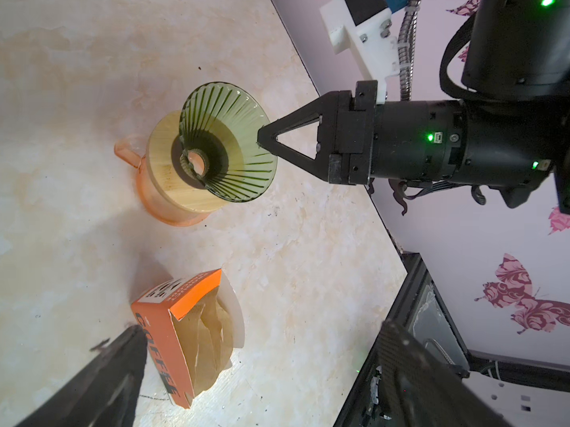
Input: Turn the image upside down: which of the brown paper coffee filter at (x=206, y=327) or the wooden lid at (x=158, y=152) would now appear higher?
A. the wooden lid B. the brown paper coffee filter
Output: B. the brown paper coffee filter
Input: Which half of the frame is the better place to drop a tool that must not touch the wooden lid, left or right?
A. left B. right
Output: B. right
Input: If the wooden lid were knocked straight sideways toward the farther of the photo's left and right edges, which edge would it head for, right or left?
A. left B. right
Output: B. right
